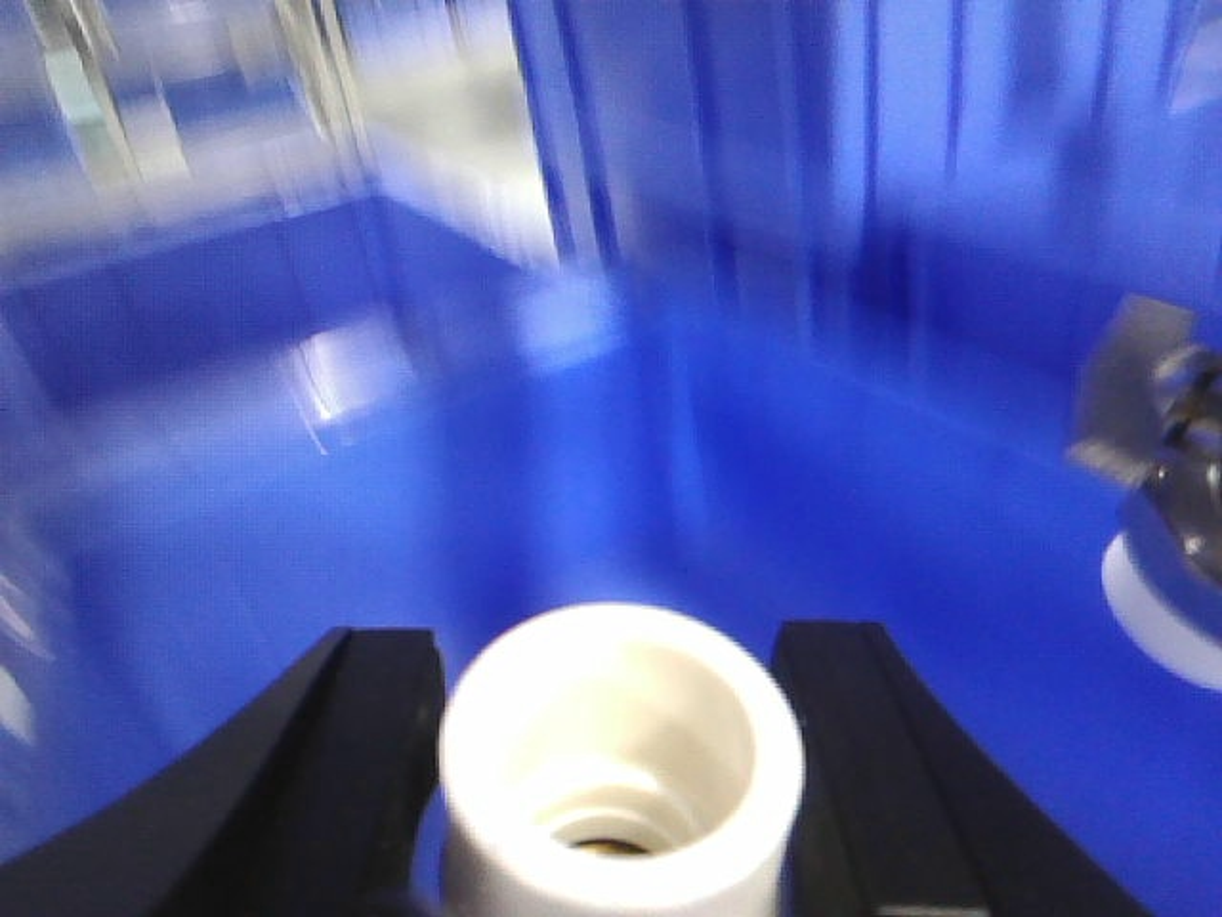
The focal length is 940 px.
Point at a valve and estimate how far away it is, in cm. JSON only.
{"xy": [621, 755], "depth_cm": 10.3}
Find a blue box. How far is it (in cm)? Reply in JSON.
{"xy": [573, 459], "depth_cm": 48.0}
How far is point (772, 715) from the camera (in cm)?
9.2
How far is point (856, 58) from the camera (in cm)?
48.0
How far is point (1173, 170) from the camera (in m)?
0.615
